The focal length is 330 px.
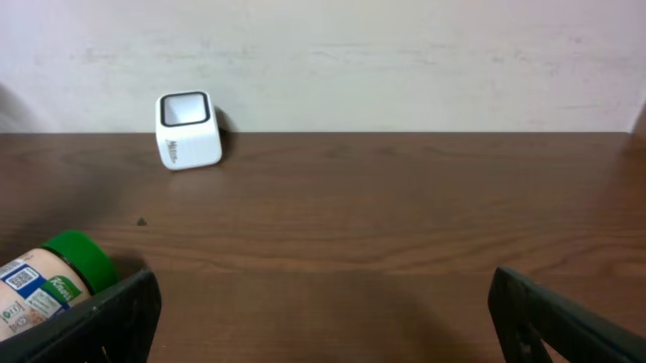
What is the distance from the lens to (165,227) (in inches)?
14.88

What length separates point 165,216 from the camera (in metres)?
0.395

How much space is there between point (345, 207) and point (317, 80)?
0.258 m

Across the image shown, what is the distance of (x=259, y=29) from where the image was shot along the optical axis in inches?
20.55

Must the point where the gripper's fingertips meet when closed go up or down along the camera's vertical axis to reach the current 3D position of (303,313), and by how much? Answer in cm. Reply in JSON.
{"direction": "down", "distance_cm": 7.8}

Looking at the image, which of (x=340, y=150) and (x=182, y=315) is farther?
(x=340, y=150)

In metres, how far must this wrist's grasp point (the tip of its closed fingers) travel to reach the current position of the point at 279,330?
0.193

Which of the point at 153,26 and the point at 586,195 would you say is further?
the point at 153,26

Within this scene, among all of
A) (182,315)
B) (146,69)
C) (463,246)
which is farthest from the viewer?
(146,69)

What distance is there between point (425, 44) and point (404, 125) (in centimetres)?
13.9

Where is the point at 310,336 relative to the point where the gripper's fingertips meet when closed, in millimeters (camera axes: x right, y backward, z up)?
(-7, -165, -89)

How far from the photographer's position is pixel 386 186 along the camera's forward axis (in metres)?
0.445

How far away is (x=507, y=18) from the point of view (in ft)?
1.634

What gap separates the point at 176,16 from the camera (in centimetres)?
51.7

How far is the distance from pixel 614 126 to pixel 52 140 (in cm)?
102.4

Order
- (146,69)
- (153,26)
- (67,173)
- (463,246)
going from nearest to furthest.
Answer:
(463,246) < (67,173) < (153,26) < (146,69)

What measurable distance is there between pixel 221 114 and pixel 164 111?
11.8 centimetres

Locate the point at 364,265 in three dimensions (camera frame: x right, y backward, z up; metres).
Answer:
(0.044, -0.322, -0.084)

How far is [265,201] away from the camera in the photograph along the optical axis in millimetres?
421

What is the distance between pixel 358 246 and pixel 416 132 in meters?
0.327

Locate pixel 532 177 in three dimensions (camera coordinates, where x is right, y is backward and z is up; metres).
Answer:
(0.300, -0.459, 0.003)

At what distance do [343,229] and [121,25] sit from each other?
1.608ft

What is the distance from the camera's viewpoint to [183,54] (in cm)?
54.6

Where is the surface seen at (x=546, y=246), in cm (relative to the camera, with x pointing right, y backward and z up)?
(23.9, -34.2, -7.0)

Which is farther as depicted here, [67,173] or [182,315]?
[67,173]

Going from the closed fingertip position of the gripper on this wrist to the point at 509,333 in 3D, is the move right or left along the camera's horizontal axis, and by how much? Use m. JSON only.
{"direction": "right", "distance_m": 0.051}

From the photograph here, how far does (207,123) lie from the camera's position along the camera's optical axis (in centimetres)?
48.1
